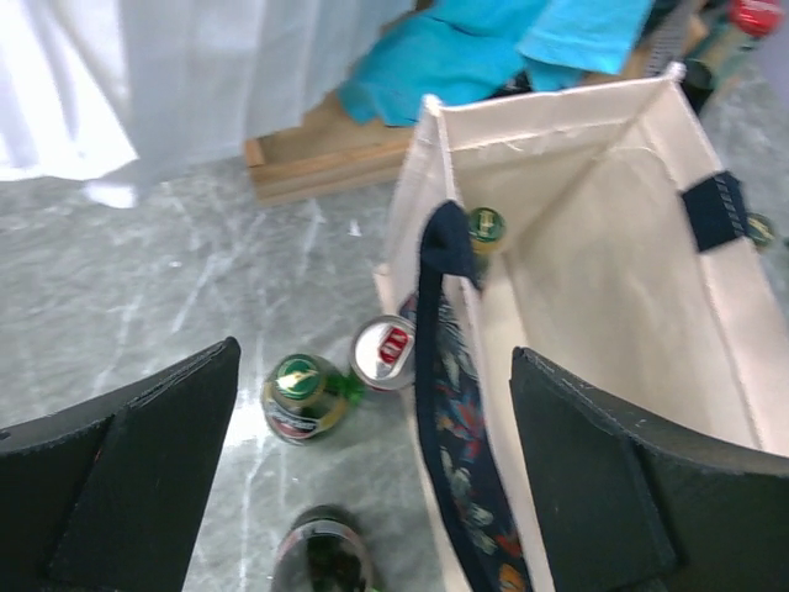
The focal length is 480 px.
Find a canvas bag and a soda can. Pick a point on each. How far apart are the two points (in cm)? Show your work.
Canvas bag: pixel (625, 274), depth: about 32.5 cm
Soda can: pixel (382, 345), depth: about 32.6 cm
Offset in the image plane: about 17.1 cm
Depth offset = 32.6 - 32.5 = 0.1 cm
Distance = sqrt(offset in the image plane^2 + depth offset^2) = sqrt(17.1^2 + 0.1^2) = 17.1 cm
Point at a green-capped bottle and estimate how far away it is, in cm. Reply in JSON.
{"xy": [486, 222], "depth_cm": 30.2}
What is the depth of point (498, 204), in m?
0.35
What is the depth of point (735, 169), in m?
0.59
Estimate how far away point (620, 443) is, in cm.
7.8
